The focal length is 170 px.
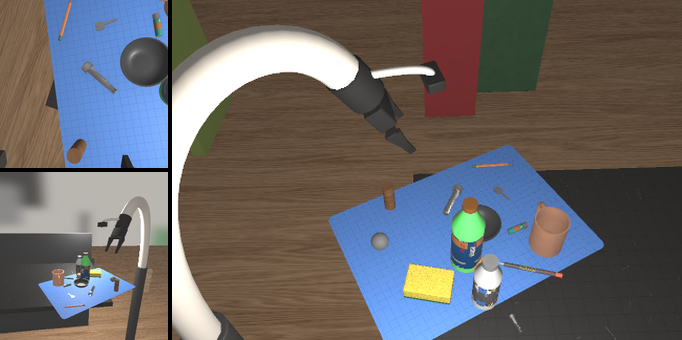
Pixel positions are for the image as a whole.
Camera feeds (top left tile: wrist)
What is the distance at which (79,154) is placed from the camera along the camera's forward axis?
298mm

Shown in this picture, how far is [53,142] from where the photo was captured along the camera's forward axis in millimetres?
1235

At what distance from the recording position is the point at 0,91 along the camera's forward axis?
1.331 meters

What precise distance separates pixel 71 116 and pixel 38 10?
1.228 m

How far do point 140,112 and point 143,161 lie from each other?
0.328 ft

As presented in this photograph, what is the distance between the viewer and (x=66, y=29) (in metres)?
0.407

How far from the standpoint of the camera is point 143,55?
374 mm

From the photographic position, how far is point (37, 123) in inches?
49.84

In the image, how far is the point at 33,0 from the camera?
1.377m

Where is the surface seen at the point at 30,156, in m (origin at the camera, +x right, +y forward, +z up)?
(-0.390, 1.246, -0.530)

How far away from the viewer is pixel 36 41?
1.336m

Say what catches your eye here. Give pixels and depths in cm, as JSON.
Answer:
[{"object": "cylinder", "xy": [76, 151], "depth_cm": 29.9}, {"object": "bowl", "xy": [146, 62], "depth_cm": 37.1}, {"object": "key", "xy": [102, 24], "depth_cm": 39.4}, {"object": "battery", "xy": [157, 25], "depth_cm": 36.7}, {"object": "bolt", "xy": [98, 76], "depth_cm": 36.8}, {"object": "pencil", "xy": [64, 20], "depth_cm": 40.3}]

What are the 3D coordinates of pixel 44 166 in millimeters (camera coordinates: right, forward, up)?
(-281, 1225, -591)

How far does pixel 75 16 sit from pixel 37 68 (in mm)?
966
